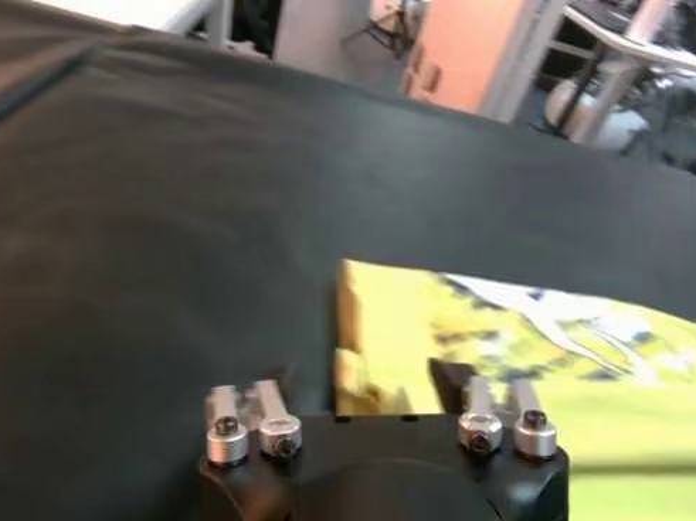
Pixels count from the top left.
Prompt: What's the z-distance of pixel (518,255) from the camera? Reply in plain English.
Response: The camera is separated from pixel (518,255) by 40.2 centimeters.

Prompt: What's the z-distance of pixel (679,149) from the camera? Reply in plain English.
Response: The camera is separated from pixel (679,149) by 336.4 centimeters.

Prompt: What's the z-distance of pixel (628,244) from the camera? Reply in plain English.
Response: The camera is separated from pixel (628,244) by 46.4 centimeters.

Prompt: What's the z-distance of pixel (401,180) from the camera? Reply in plain English.
Response: The camera is separated from pixel (401,180) by 44.4 centimeters.

Prompt: What's the z-distance of pixel (41,428) from the camera? Reply in plain English.
Response: The camera is separated from pixel (41,428) by 20.8 centimeters.

Prompt: What's the z-distance of pixel (457,20) from the camera? Reply in plain English.
Response: The camera is separated from pixel (457,20) by 142.8 centimeters.

